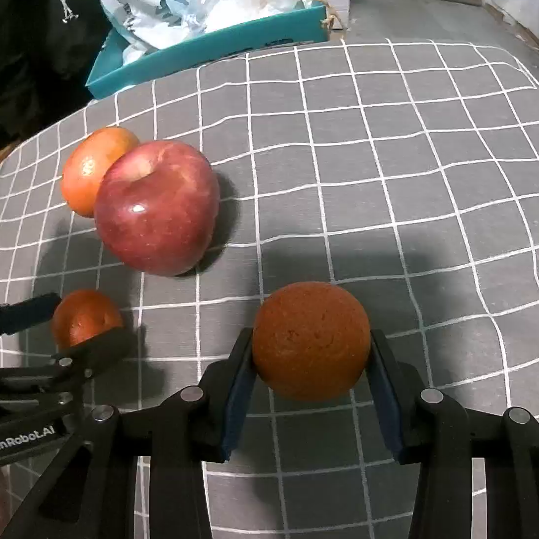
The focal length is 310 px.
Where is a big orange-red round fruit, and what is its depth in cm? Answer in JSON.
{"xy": [311, 335], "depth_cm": 9.4}
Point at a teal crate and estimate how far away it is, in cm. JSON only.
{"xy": [302, 25], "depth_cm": 31.0}
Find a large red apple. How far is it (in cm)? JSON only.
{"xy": [157, 201], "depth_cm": 12.1}
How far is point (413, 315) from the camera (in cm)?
15.0
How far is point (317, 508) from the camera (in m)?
0.11
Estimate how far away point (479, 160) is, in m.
0.17
